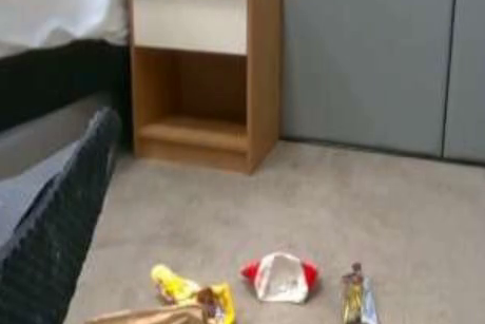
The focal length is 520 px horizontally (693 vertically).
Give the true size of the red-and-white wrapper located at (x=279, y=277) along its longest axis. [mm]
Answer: 147 mm.
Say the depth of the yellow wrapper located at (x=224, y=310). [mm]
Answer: 952 mm.
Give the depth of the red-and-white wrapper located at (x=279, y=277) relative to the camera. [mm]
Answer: 1018 mm.
